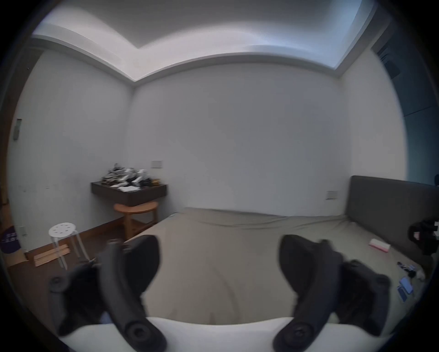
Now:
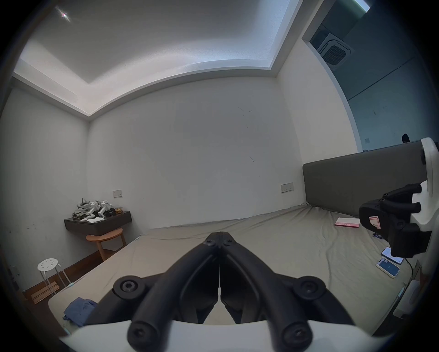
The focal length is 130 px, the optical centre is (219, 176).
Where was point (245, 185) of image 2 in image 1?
[296, 183]
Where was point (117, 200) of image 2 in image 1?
[156, 171]
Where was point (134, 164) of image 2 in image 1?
[180, 137]
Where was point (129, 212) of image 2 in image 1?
[166, 186]
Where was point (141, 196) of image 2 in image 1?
[183, 172]
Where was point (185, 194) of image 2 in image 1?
[233, 179]
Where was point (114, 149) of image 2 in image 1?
[159, 118]
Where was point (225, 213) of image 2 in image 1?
[269, 207]
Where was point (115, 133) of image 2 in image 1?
[162, 101]
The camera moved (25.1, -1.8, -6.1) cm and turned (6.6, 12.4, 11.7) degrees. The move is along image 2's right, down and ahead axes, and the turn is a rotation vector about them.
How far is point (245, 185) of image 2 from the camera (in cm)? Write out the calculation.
Match in image 1: (296, 183)
Lens distortion: too large to triangulate
Depth ≈ 142.9 cm
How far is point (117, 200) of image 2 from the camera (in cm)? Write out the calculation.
Match in image 1: (156, 171)
Lens distortion: too large to triangulate
Depth ≈ 140.2 cm
